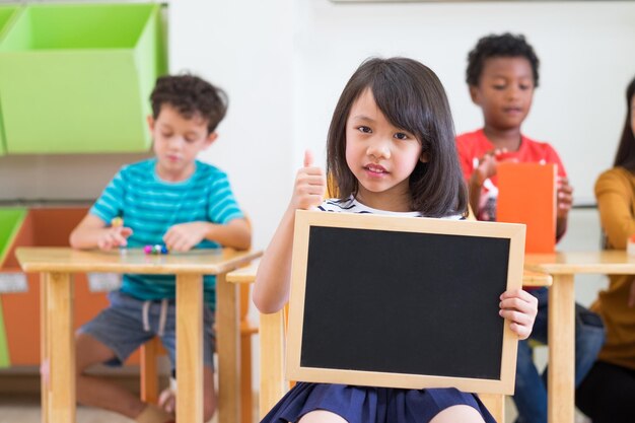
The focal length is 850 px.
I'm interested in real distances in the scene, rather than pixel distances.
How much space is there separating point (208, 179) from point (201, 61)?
64 centimetres

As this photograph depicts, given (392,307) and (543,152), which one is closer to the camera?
(392,307)

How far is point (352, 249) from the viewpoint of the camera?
1269 mm

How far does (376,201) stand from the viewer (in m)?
1.48

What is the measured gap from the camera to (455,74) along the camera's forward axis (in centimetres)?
338

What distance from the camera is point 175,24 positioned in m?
2.96

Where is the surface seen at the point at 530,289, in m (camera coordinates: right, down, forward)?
(0.56, 0.20, 2.22)

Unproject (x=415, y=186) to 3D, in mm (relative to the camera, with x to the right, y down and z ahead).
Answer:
(171, -44, 1482)

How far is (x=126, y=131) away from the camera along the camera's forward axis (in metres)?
2.83

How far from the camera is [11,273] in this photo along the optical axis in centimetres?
279

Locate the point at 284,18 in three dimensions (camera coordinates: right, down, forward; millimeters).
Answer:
(-115, -674, 2961)

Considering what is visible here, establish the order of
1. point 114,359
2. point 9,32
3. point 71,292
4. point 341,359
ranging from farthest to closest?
1. point 9,32
2. point 114,359
3. point 71,292
4. point 341,359

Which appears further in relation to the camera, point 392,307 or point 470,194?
point 470,194

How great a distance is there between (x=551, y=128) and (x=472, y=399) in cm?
233

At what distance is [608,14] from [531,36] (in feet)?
1.01

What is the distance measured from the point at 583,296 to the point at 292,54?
5.00ft

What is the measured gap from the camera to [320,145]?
3.22 metres

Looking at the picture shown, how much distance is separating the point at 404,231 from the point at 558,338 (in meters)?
0.73

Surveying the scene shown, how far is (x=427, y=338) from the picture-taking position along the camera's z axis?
1269 mm

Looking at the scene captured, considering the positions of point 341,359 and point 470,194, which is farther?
point 470,194

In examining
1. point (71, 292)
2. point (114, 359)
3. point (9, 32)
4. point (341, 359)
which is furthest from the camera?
point (9, 32)

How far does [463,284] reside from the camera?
1.27 m

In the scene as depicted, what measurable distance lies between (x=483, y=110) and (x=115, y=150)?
1220mm
